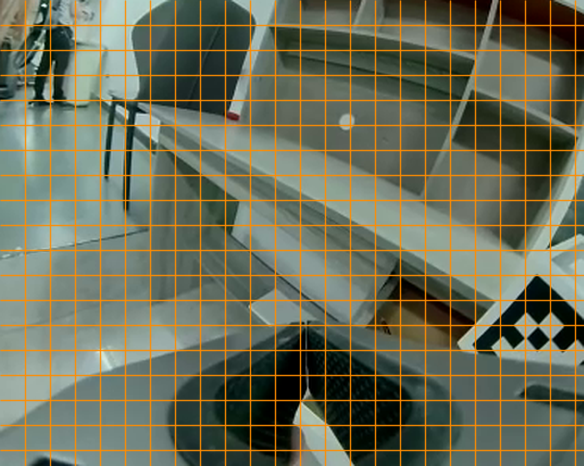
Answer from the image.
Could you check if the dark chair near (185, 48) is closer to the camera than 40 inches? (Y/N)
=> Y
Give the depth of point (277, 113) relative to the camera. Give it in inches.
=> Close to 30.7 inches.
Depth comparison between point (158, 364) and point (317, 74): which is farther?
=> Point (317, 74) is deeper.
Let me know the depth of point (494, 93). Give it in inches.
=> Point (494, 93) sits about 12.9 inches away.
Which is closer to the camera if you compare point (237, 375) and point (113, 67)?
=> That's point (237, 375).
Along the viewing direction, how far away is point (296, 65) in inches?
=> Around 27.2 inches.
